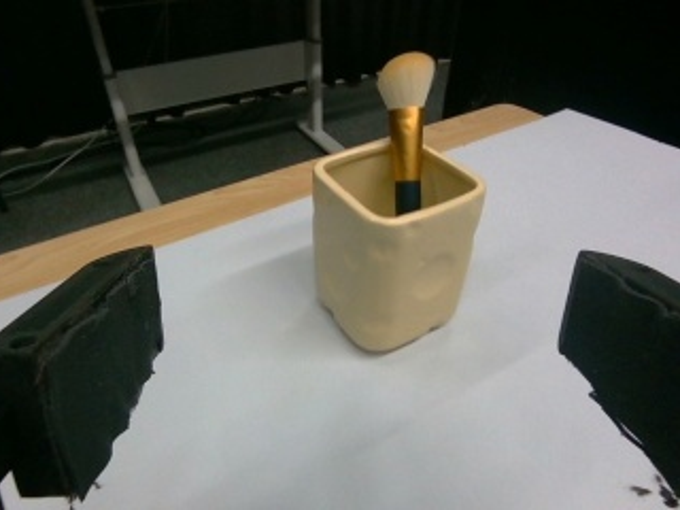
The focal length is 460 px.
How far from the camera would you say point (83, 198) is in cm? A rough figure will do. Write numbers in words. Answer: One hundred sixty-two centimetres.
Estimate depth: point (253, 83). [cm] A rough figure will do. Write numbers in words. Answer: One hundred seventy-four centimetres.
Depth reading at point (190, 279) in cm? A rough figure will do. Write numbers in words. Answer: Thirty-seven centimetres.
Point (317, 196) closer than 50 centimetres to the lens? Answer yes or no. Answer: Yes.
